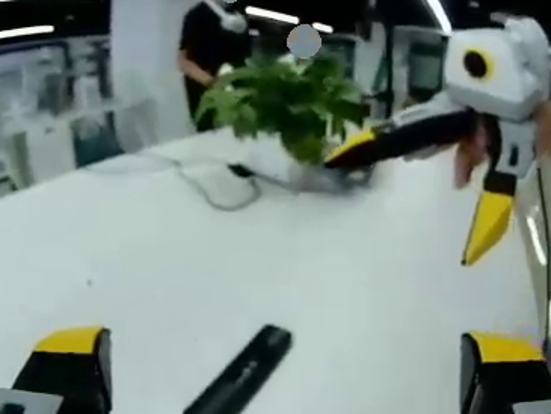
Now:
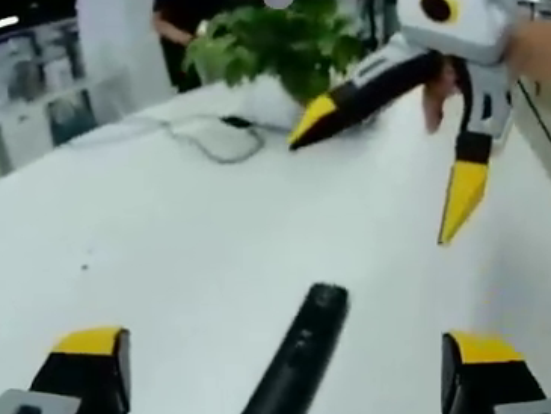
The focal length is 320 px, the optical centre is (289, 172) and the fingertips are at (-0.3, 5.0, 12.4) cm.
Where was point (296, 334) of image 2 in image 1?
[243, 363]
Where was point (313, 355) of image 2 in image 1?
[252, 378]
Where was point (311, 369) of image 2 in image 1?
[249, 388]
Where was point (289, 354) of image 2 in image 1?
[233, 374]
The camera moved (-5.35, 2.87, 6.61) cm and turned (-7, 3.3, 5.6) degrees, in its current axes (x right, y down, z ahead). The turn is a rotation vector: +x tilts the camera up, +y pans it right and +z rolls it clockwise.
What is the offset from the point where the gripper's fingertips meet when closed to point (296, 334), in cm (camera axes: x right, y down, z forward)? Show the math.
Match in image 1: (243, 363)
Lens distortion: too large to triangulate
Depth by eye ~ 24.1 cm
Right of the camera ~ 0.6 cm
Down from the camera ~ 13.4 cm
From the fingertips = (right, down, depth) - fingertips = (0.6, 13.4, 24.1) - (-0.3, 5.0, 12.4) = (0.9, 8.4, 11.7) cm
Between the fingers? no
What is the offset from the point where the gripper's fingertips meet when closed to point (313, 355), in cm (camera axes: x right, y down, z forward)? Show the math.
Match in image 1: (252, 378)
Lens distortion: too large to triangulate
Depth by eye ~ 22.3 cm
Right of the camera ~ 1.9 cm
Down from the camera ~ 14.4 cm
From the fingertips = (right, down, depth) - fingertips = (1.9, 14.4, 22.3) - (-0.3, 5.0, 12.4) = (2.2, 9.4, 9.9) cm
Between the fingers? no
